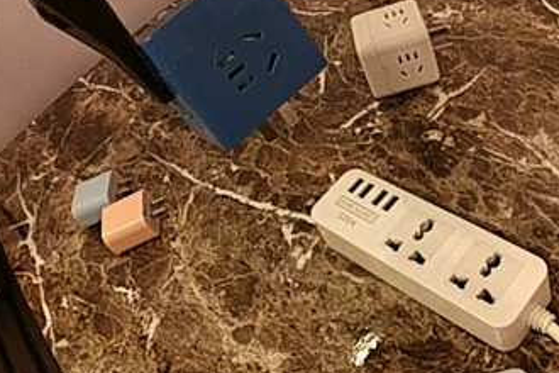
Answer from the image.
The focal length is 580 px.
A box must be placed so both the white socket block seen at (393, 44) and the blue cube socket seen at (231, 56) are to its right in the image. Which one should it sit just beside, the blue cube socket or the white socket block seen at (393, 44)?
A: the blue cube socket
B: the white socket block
A
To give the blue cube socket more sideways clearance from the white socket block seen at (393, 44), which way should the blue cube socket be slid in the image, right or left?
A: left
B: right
A
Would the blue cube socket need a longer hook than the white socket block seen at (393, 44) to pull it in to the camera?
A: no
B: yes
A
